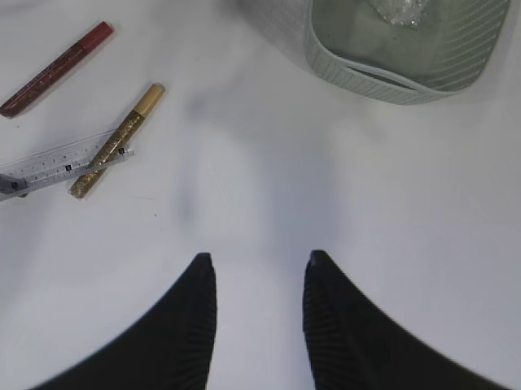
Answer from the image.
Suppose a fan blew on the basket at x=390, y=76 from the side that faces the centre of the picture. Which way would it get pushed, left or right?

right

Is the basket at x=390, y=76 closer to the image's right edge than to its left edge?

yes

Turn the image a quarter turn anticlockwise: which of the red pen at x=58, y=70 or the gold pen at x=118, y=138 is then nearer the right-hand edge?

the gold pen

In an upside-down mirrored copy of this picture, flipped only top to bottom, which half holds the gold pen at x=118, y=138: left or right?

left

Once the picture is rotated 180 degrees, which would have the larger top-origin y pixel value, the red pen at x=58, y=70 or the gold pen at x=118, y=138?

the red pen

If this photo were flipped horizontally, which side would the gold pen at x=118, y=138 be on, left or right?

right

